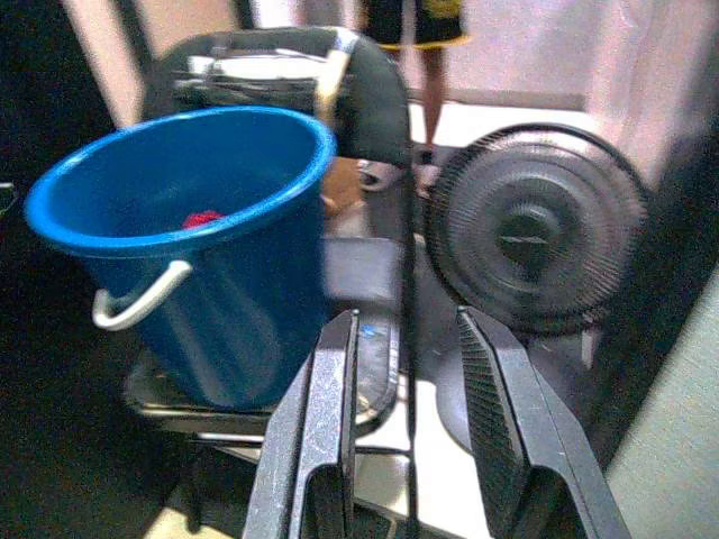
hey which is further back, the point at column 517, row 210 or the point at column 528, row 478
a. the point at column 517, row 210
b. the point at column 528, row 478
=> a
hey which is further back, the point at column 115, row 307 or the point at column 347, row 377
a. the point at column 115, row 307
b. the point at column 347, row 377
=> a
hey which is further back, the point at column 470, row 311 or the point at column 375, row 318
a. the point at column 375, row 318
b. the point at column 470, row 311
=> a
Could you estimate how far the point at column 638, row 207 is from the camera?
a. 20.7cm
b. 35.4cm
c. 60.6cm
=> c
